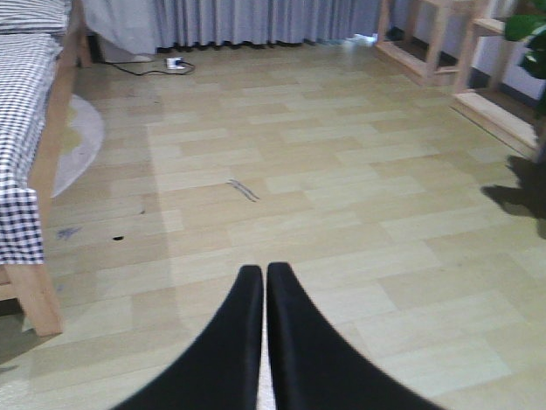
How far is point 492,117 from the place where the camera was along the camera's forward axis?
6.756 ft

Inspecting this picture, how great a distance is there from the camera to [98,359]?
1033mm

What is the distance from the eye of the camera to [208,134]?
6.429ft

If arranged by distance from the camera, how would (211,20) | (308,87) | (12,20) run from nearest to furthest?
(12,20)
(308,87)
(211,20)

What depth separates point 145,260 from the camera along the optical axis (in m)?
1.295

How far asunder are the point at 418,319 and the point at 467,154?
999 millimetres

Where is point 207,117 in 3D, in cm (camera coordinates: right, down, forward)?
(-37.1, -49.5, 242.4)

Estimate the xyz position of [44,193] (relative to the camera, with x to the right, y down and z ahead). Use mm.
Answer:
(-654, -33, 1236)

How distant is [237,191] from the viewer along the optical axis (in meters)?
1.601

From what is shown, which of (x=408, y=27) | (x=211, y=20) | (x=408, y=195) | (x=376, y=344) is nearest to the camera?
(x=376, y=344)

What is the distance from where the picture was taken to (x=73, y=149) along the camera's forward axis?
205.5cm

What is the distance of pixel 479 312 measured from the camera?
3.927 feet

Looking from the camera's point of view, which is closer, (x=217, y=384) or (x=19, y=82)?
(x=217, y=384)

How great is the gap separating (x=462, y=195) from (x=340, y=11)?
7.845ft

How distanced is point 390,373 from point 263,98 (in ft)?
5.318

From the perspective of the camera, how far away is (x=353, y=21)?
11.646ft

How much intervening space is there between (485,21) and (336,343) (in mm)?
2823

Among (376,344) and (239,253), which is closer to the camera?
(376,344)

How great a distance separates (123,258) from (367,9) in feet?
10.179

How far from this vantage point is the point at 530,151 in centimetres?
187.6

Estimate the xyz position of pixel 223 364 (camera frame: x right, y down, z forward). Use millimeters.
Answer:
(-8, 26, 73)

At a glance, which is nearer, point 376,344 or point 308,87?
point 376,344

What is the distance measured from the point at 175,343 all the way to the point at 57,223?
0.844 meters
